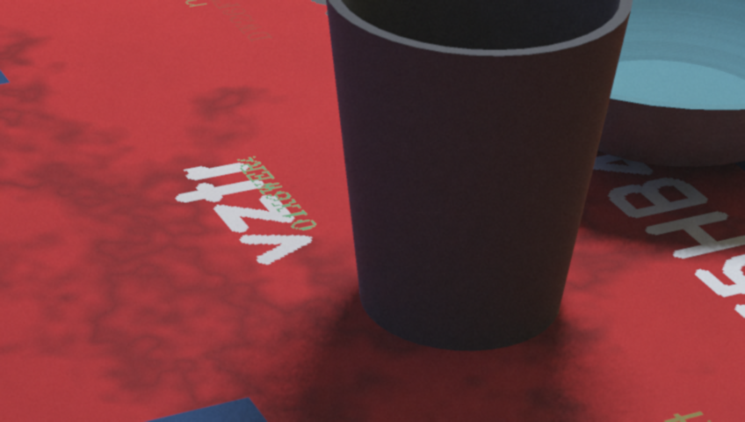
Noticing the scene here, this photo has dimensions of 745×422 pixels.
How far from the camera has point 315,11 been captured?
30.46 inches

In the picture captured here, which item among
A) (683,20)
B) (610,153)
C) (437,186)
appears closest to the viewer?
(437,186)

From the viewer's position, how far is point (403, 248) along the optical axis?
1.900ft

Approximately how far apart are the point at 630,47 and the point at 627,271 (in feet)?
0.429

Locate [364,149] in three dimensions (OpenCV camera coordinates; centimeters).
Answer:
(-0.2, -1.5, 57.2)

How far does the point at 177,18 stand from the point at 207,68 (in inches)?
1.55

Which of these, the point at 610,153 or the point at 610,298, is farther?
the point at 610,153

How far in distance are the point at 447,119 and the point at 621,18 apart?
0.164 feet

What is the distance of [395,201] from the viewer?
0.572 m

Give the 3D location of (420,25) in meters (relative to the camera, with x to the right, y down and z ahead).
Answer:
(0.013, -0.049, 0.610)

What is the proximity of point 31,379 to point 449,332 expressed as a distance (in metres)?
0.106

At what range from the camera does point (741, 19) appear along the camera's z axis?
29.16 inches

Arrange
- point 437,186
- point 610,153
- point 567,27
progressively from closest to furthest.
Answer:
point 437,186, point 567,27, point 610,153

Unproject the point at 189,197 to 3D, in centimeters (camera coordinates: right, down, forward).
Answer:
(-5.2, -0.4, 65.9)

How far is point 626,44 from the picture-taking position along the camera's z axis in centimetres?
74.1

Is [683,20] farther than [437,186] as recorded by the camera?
Yes

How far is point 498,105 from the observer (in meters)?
0.548

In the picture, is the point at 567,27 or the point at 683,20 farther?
the point at 683,20

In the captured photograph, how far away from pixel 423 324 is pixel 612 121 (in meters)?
0.096

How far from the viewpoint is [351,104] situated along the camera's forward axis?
569 millimetres

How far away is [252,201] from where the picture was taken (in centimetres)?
65.8

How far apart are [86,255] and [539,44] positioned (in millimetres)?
135

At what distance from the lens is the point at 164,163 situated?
67.7 centimetres
